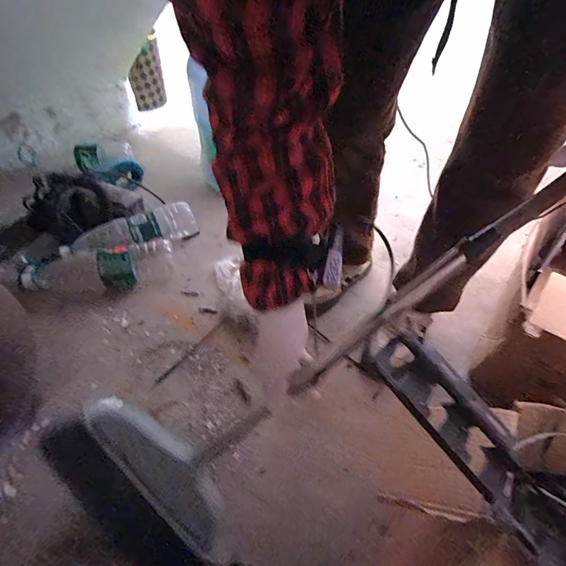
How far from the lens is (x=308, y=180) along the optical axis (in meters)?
0.345

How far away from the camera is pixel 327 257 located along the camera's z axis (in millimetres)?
393

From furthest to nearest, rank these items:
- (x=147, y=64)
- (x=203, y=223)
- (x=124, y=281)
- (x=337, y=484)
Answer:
1. (x=147, y=64)
2. (x=203, y=223)
3. (x=124, y=281)
4. (x=337, y=484)

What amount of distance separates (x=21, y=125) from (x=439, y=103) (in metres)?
1.392

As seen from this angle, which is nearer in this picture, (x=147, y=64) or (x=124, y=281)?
(x=124, y=281)

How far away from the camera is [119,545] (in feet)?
1.595

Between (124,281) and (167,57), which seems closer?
(124,281)

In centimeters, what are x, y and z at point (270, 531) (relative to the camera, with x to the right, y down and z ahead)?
(-1.9, 37.1, 51.0)

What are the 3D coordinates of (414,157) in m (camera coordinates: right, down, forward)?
(0.449, -0.428, 1.162)

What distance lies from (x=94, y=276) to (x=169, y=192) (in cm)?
83.8

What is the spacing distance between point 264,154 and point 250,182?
31 millimetres

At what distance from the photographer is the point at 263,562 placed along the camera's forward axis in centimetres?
48.2

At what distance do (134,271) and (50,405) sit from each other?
0.316 metres

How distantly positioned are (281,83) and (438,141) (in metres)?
1.237

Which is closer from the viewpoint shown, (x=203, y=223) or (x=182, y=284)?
(x=182, y=284)

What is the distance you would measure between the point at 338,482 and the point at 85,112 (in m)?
1.382

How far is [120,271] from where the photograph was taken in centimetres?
77.6

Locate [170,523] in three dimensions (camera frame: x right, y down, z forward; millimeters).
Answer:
(-168, 358, 509)

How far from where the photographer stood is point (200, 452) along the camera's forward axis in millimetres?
579

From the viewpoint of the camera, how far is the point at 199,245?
3.018ft

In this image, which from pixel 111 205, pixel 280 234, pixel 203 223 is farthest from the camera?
pixel 203 223

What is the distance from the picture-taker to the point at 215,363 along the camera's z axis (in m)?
0.686

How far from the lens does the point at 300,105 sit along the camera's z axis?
0.288 metres
